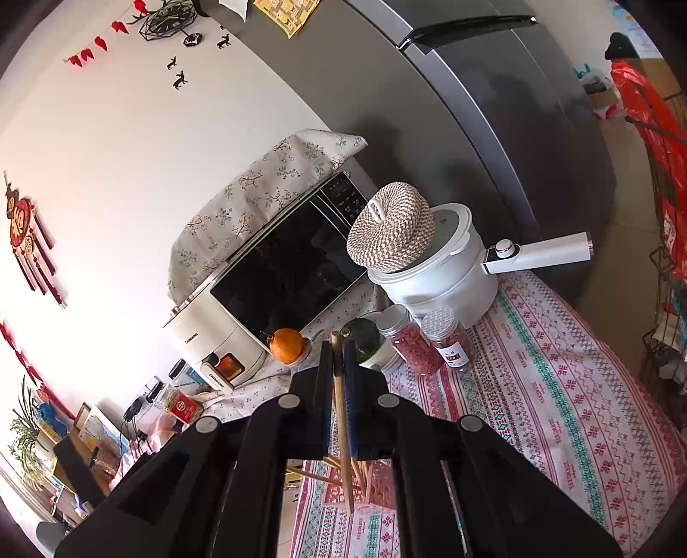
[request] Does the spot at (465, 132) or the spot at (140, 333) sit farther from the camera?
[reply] spot at (140, 333)
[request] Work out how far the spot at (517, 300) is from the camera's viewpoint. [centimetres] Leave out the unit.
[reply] 43.2
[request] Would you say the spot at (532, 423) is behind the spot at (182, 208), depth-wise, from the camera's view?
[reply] no
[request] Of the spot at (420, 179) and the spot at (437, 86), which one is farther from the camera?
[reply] spot at (420, 179)
